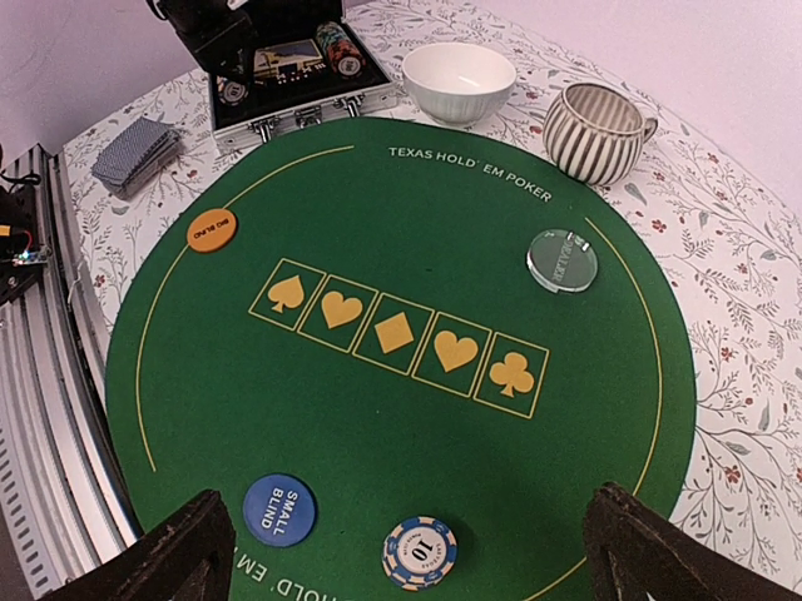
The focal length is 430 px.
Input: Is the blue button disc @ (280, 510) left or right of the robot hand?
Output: I'd say left.
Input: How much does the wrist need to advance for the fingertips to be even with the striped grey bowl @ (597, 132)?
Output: 11.6 inches ahead.
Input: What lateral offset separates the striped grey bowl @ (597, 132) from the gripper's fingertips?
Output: Something like 6.7 inches right.
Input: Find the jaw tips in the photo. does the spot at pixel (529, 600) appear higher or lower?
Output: In the photo, the spot at pixel (529, 600) appears lower than the jaw tips.
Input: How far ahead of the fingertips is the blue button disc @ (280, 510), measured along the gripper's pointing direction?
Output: Around 3.9 inches forward.
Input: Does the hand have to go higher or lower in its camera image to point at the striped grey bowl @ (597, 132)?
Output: Up, in the camera frame.
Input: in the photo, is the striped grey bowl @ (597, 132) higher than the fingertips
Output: Yes.
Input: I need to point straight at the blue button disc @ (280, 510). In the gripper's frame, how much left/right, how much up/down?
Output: Move the gripper 3.1 inches left and 5.4 inches down.
